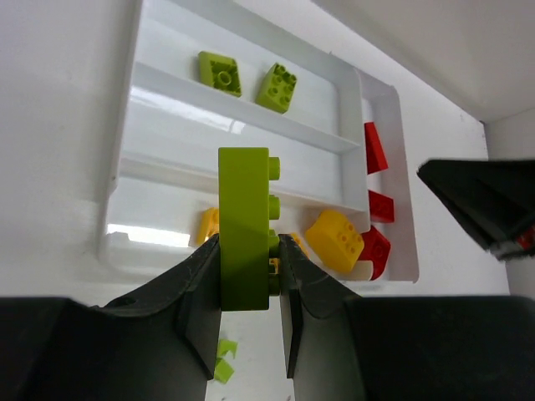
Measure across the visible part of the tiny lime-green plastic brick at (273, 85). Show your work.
Physical size ≈ 3.5 cm
Edges: (262, 81), (293, 93)
Apparent size = √((293 - 262)² + (93 - 81)²) = 33 px
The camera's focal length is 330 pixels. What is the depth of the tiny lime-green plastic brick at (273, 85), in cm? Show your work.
Depth = focal length × physical size / apparent size = 330 × 3.5 / 33 = 35.0 cm
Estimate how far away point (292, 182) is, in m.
0.357
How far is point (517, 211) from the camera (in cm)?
22.8
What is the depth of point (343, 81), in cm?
42.4
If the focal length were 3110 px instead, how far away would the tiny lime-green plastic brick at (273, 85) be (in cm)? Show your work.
Depth = focal length × physical size / apparent size = 3110 × 3.5 / 33 = 329.8 cm
